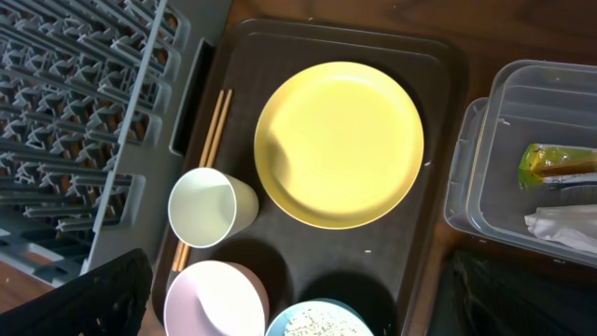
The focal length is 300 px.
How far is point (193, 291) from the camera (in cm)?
35.8
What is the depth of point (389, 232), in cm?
32.5
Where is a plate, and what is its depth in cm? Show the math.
Location: (340, 145)
Opposite edges: (254, 145), (423, 145)
Size in the image = 423 − 254 = 169 px
Actual size ≈ 18.6 cm
Distance from the camera = focal length × actual size ÷ size in the image = 300 × 18.6 ÷ 169 = 33.0 cm
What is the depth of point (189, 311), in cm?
35.5
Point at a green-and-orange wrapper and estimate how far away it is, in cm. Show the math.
Location: (560, 161)
Opposite edges: (557, 145), (557, 183)
Size in the image = 183 − 145 = 38 px
Actual size ≈ 3.6 cm
Distance from the camera = focal length × actual size ÷ size in the image = 300 × 3.6 ÷ 38 = 28.4 cm
